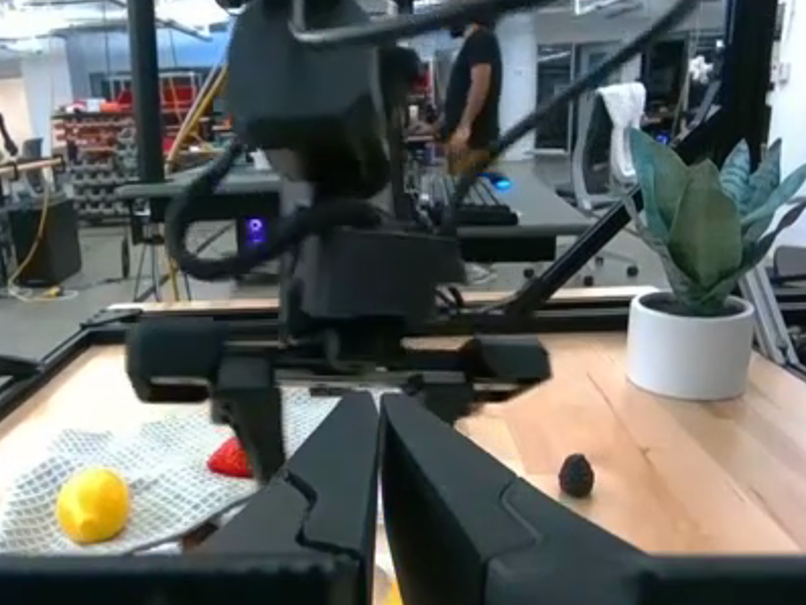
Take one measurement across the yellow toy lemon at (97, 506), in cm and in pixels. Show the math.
Real span ≈ 4.3 cm
Edge pixels: (57, 506), (128, 506)
Span in pixels = 128 - 57 = 71 px
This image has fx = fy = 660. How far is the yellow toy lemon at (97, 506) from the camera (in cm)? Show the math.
Depth = focal length × real span / span in pixels = 660 × 4.3 / 71 = 40.0 cm
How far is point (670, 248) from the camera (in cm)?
58.4
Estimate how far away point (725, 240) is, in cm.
55.8
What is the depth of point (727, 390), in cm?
58.0
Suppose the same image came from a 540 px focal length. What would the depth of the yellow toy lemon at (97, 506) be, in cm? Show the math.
Depth = focal length × real span / span in pixels = 540 × 4.3 / 71 = 32.7 cm
